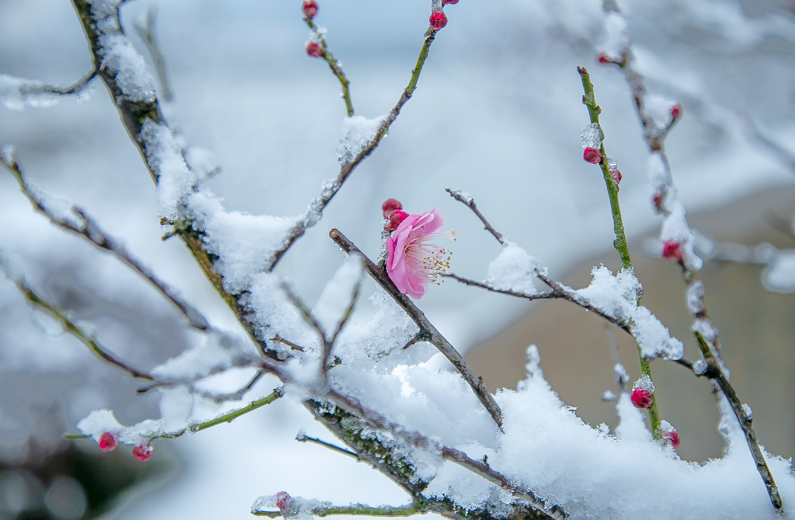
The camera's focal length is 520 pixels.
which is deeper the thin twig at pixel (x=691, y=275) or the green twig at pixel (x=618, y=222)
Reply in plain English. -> Of the thin twig at pixel (x=691, y=275) and the green twig at pixel (x=618, y=222), the one farther from the camera is the green twig.
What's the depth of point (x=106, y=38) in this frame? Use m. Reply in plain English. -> The estimated depth of point (x=106, y=38) from the camera is 0.149 m.
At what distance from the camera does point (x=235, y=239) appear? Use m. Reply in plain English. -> Looking through the camera, point (x=235, y=239) is about 0.154 m away.
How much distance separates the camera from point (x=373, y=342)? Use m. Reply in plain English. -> The camera depth at point (x=373, y=342) is 0.150 m.
